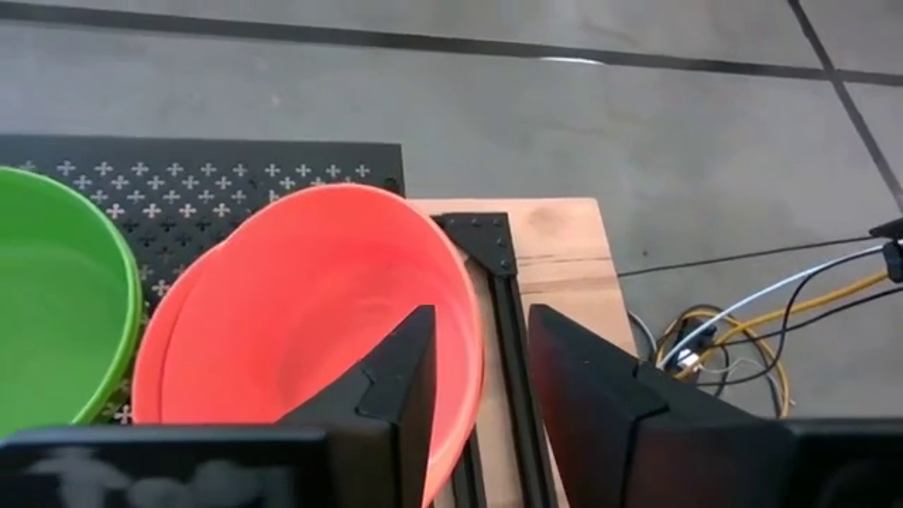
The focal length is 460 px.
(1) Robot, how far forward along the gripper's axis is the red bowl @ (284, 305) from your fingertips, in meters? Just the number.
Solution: 0.069
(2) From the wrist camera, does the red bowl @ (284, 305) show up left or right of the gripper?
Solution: left
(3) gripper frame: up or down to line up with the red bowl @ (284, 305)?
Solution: down
